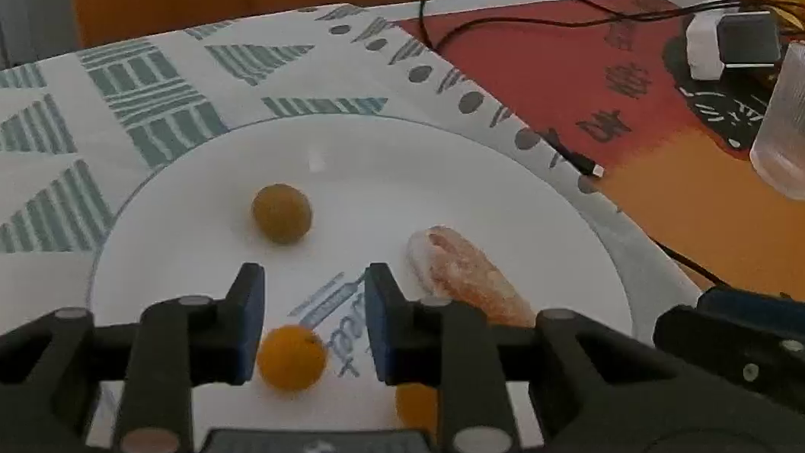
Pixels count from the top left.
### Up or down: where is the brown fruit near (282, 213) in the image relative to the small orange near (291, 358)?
Up

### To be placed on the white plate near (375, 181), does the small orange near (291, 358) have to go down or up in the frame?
Up

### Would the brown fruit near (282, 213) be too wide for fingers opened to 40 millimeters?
No

